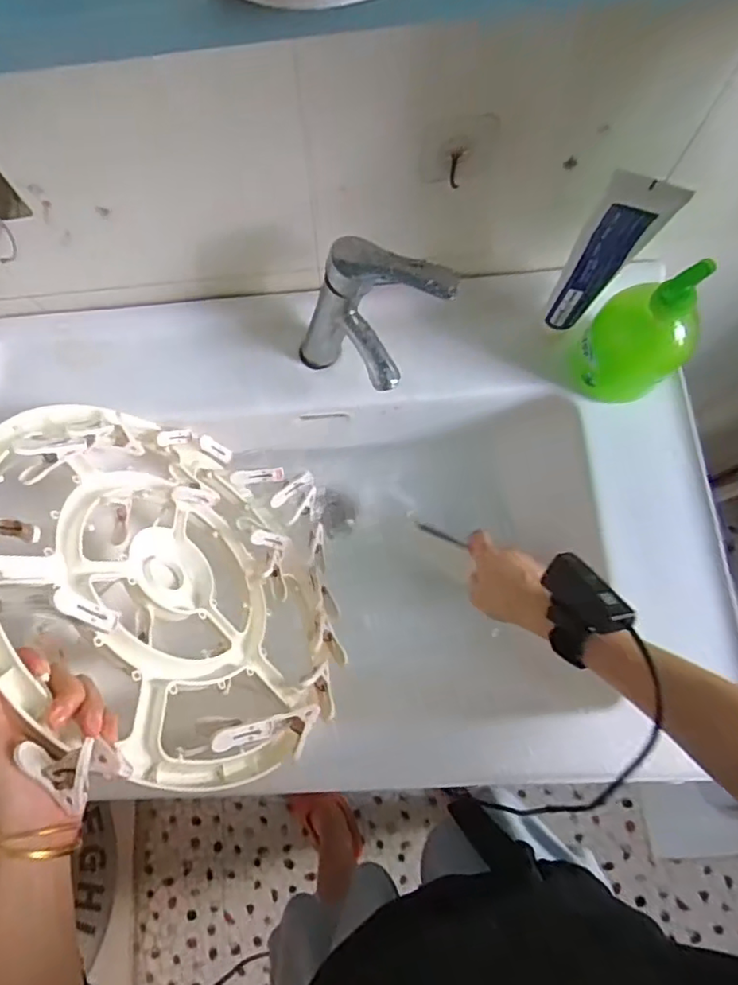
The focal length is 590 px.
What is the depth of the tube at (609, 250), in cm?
48.6
